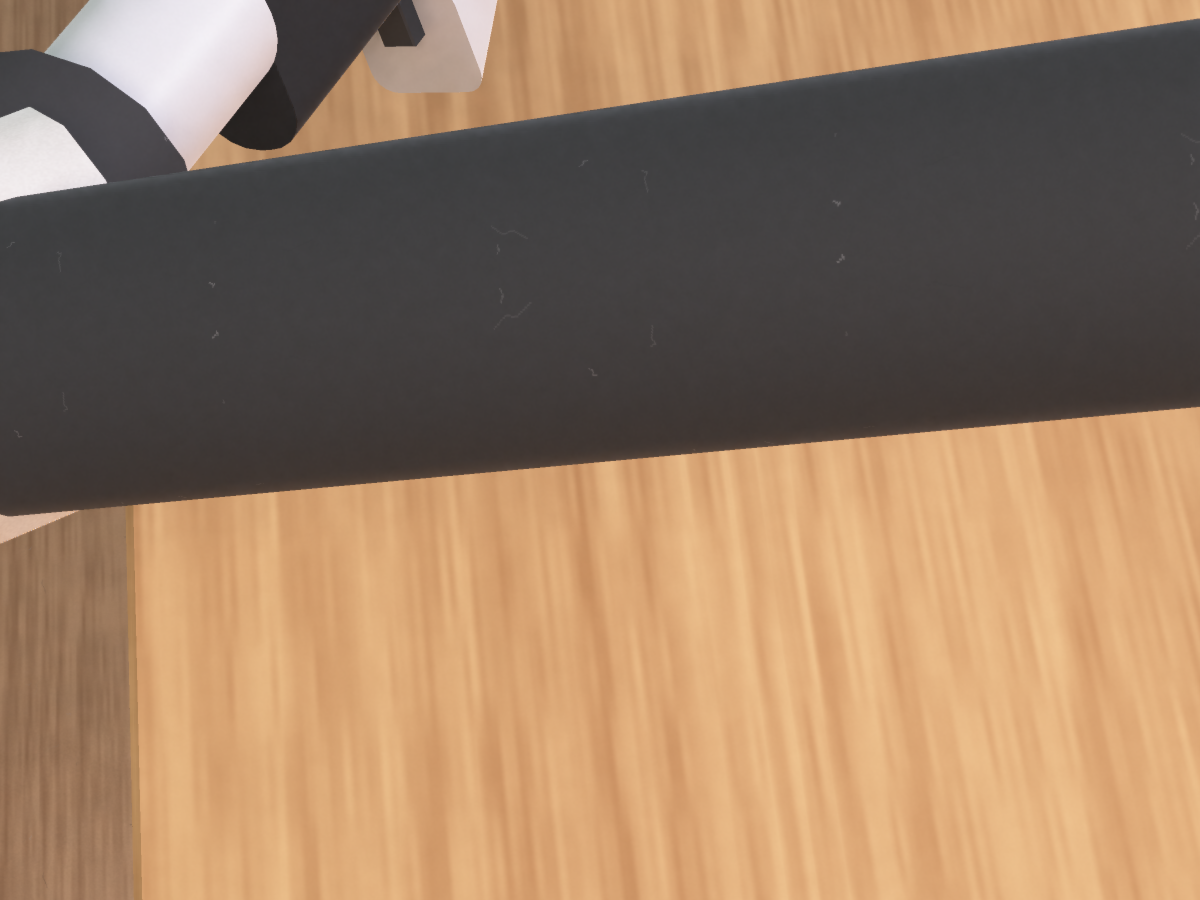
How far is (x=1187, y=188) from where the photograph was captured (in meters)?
0.68

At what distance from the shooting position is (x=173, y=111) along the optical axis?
36.87 inches

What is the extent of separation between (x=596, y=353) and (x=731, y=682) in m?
0.28

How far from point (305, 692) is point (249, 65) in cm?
15.3

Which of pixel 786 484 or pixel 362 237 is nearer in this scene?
pixel 362 237

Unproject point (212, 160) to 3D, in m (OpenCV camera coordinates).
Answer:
(-0.102, -0.076, 1.141)

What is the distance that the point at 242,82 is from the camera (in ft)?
3.15

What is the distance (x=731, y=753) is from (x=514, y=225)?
272 mm

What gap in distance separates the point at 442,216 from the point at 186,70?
183 mm

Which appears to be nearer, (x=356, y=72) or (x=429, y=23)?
(x=429, y=23)

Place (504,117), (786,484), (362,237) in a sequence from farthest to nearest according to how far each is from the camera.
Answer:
1. (504,117)
2. (786,484)
3. (362,237)

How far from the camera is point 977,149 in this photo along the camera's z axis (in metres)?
0.71

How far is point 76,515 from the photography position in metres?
1.98

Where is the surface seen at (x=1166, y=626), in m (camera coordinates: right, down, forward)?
(0.135, 0.042, 1.037)

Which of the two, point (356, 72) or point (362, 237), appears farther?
point (356, 72)

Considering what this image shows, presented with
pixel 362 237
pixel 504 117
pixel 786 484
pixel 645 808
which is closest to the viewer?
pixel 362 237

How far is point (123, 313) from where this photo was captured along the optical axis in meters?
0.81

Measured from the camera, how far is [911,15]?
118.7 centimetres

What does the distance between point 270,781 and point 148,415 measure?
0.20 metres

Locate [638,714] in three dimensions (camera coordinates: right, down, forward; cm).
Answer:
(0.9, 6.2, 101.5)

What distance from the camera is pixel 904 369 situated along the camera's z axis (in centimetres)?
72.4

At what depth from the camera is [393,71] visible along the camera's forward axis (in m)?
1.06

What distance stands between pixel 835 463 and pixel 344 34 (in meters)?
0.17
